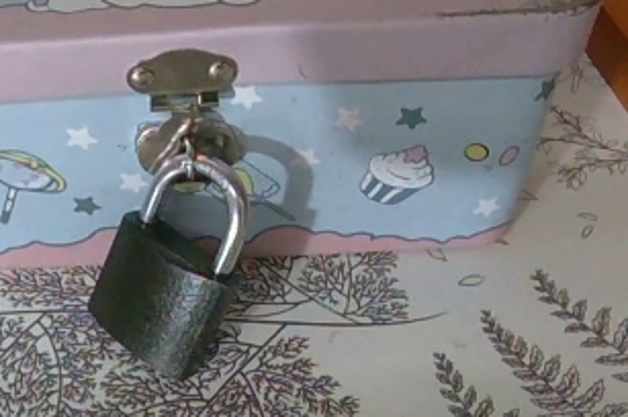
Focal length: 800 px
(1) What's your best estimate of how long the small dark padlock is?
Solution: 1.9 inches
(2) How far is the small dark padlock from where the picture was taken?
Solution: 7.1 inches
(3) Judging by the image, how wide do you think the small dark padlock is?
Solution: 1.2 inches
